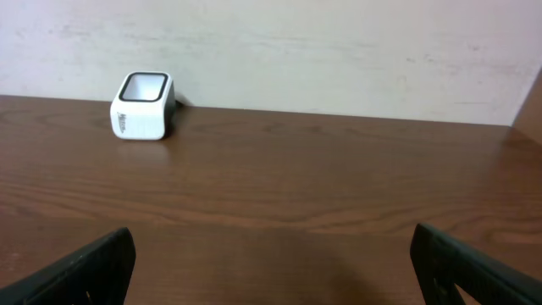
Is the spot at x=48, y=60 nearer the camera than the spot at x=275, y=250, or is it the reverse?
Answer: The spot at x=275, y=250 is the nearer one.
Is the spot at x=240, y=236 or the white scanner at x=142, y=105 the nearer one?
Answer: Pretty sure it's the spot at x=240, y=236.
Estimate how far from the lens the pale wall at x=340, y=42 is. In cm, please.
Answer: Maybe 53.8 centimeters.
